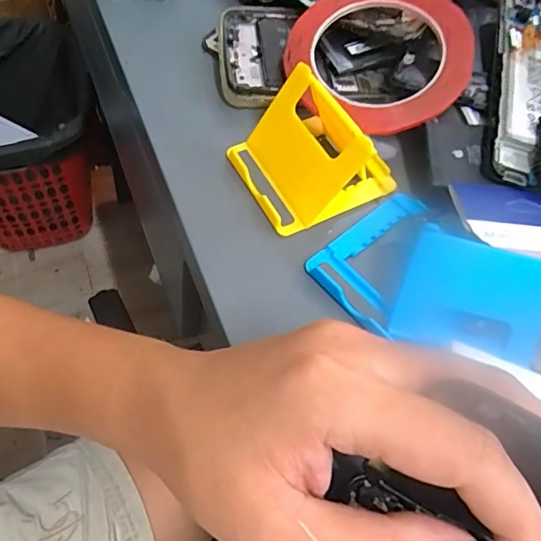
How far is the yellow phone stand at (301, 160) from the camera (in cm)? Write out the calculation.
Endpoints: (296, 64), (385, 197)
Physical size: about 9.2 cm
Apparent size = sqrt((385 - 296)^2 + (197 - 64)^2) = 160 px
Focal length: about 500 px
Distance from the camera = focal length * physical size / apparent size = 500 * 9.2 / 160 = 28.8 cm
